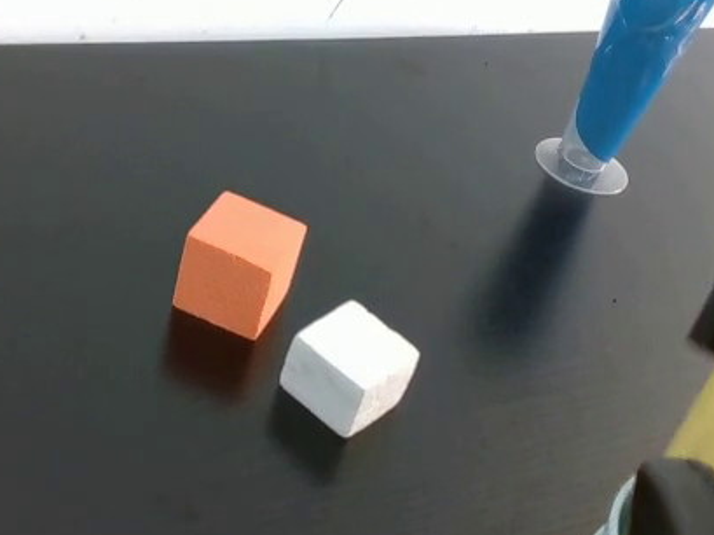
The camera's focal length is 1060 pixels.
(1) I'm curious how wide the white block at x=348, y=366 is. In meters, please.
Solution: 0.044 meters
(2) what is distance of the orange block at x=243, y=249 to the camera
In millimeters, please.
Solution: 397 millimeters
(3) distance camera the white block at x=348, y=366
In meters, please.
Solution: 0.371 meters
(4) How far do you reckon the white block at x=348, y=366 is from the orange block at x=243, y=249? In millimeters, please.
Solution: 62 millimeters
